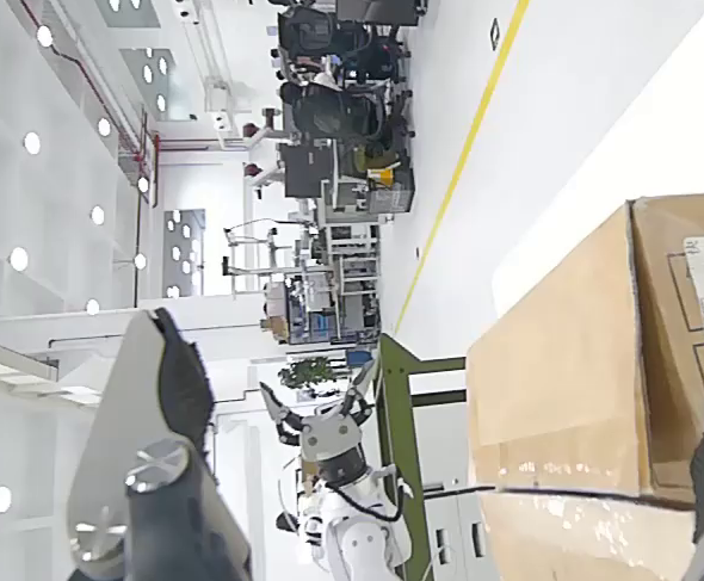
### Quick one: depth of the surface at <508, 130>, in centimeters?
approx. 259.2 centimeters

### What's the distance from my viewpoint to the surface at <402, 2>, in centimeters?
approx. 401.7 centimeters

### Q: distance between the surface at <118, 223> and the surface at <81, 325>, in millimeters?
approx. 1577 millimeters

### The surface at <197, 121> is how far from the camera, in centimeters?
approx. 730.1 centimeters

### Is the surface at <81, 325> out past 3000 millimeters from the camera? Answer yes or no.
yes

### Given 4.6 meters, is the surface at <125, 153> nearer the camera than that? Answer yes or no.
no

